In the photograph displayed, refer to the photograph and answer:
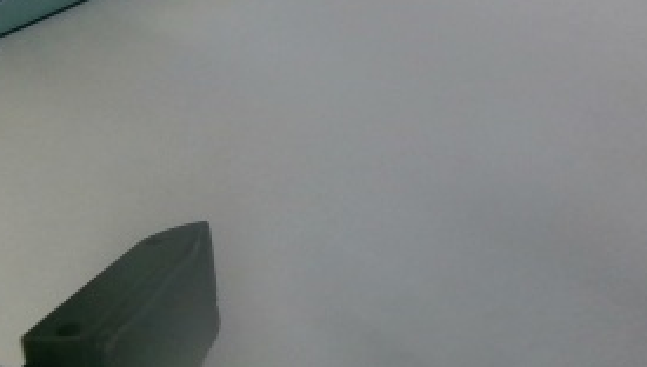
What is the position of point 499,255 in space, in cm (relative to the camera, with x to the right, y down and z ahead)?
(6.1, 2.5, 16.9)

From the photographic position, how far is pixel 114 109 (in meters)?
0.272

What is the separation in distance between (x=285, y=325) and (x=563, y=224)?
0.103 meters

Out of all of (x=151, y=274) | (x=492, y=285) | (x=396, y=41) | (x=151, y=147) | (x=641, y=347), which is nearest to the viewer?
(x=151, y=274)

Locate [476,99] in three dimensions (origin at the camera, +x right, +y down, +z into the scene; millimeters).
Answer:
(71, -39, 232)

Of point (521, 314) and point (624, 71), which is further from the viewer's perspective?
point (624, 71)

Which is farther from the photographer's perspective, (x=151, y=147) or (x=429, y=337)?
(x=151, y=147)

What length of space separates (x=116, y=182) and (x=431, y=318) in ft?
0.485

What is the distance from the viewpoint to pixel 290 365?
0.509 ft

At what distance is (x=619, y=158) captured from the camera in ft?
0.628

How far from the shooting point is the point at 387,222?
18.8 centimetres

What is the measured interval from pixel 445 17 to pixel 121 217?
7.86 inches

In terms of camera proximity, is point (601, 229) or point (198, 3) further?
point (198, 3)

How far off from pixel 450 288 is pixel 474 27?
0.172 metres

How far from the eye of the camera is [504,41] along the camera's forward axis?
0.867 ft

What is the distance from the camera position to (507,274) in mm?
163

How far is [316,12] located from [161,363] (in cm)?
27.4

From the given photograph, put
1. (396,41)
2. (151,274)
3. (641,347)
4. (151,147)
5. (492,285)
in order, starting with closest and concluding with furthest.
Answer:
(151,274) → (641,347) → (492,285) → (151,147) → (396,41)

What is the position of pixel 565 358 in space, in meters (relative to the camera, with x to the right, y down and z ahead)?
(0.071, 0.051, 0.140)

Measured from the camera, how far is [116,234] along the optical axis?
208 millimetres

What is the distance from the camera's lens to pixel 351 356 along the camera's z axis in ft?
0.503

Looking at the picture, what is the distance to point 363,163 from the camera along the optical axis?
0.213 m

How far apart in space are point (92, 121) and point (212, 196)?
0.302 feet
